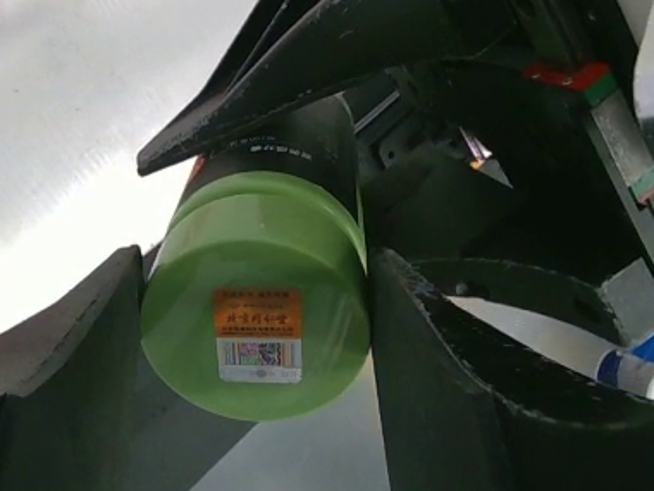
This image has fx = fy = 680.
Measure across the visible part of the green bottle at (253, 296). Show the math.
Physical size: about 7.0 cm
Edge pixels: (246, 136), (259, 419)
Size in the image = sqrt((259 - 246)^2 + (419 - 136)^2) = 283 px
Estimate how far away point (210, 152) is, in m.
0.183
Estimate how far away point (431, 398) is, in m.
0.086
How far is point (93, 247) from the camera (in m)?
0.430
